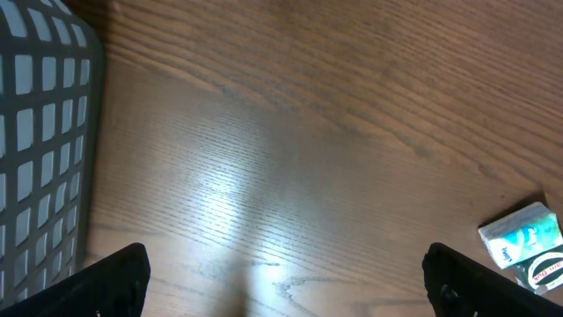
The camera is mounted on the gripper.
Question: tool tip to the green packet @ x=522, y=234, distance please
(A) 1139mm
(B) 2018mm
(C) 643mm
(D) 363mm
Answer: D

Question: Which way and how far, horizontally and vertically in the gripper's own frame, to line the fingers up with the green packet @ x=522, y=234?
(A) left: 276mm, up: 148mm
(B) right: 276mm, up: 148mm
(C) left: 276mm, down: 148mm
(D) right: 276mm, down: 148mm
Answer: D

